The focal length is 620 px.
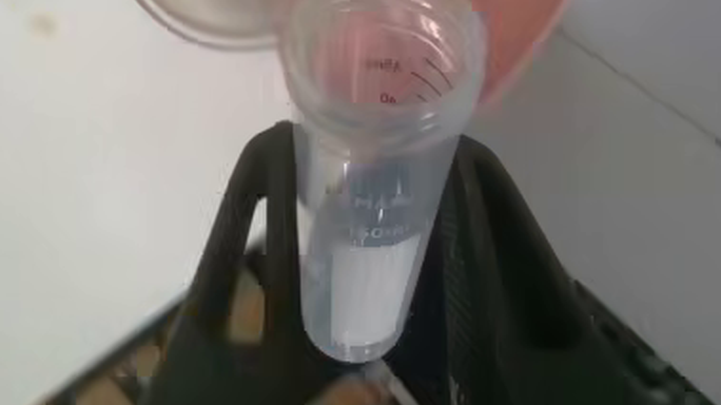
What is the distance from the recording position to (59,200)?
0.277 metres

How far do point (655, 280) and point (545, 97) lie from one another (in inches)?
7.02

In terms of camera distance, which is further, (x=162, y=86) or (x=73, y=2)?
(x=162, y=86)

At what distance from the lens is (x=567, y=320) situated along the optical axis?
0.281 ft

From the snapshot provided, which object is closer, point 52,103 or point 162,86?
point 52,103

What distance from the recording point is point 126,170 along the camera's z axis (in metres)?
0.291

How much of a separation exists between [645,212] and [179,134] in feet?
1.233

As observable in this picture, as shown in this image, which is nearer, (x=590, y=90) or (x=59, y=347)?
(x=59, y=347)

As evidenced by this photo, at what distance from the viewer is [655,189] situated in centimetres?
48.1

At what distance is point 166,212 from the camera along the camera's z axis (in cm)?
33.1

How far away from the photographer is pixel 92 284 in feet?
1.093

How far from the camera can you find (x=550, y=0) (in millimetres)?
294

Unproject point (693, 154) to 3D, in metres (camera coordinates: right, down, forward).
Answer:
(0.224, -0.033, 0.432)

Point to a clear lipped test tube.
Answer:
(366, 248)

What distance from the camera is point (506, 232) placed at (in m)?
0.098

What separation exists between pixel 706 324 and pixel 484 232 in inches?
19.24

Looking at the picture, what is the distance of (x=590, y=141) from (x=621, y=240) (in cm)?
9.5

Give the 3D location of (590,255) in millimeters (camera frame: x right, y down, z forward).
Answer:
(211, 49, 588)
